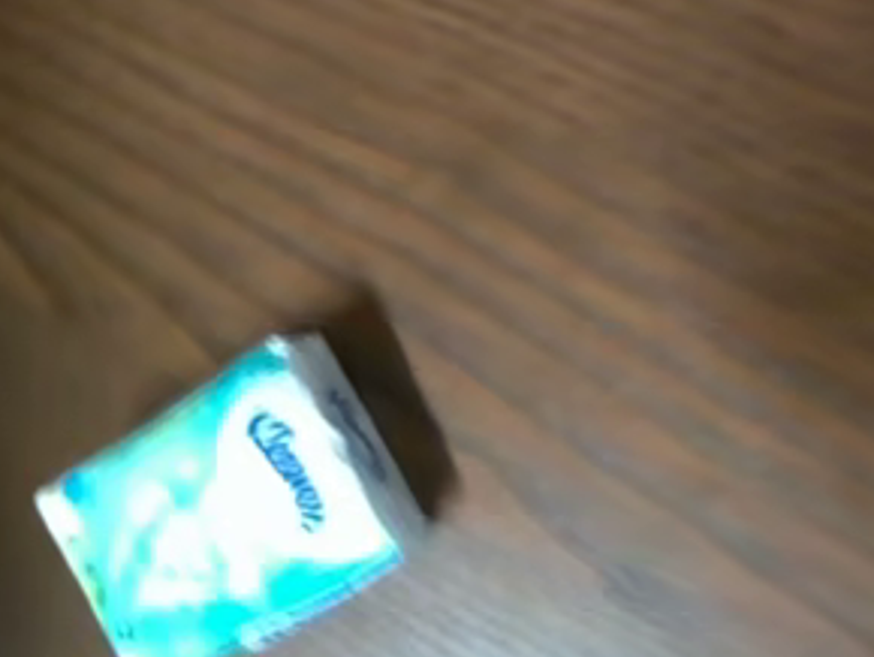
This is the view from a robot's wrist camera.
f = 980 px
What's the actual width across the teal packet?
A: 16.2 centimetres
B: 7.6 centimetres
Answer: B: 7.6 centimetres
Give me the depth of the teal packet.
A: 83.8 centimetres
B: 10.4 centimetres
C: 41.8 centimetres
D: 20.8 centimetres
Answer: D: 20.8 centimetres
